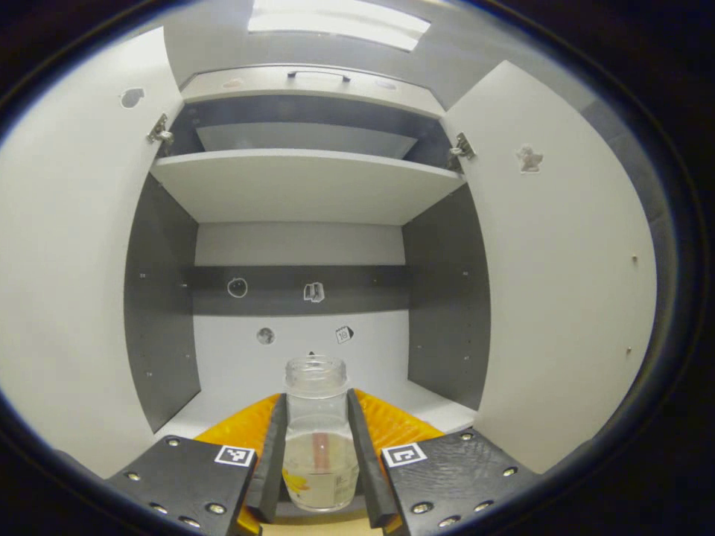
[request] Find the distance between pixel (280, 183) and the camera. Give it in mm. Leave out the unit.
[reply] 349
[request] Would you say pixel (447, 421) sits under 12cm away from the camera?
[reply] no
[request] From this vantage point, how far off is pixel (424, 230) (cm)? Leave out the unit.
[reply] 50.4
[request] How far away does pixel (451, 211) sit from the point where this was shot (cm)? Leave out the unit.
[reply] 41.5
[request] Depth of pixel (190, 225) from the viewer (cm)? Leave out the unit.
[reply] 40.0
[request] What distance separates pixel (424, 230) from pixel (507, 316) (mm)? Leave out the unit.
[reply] 284
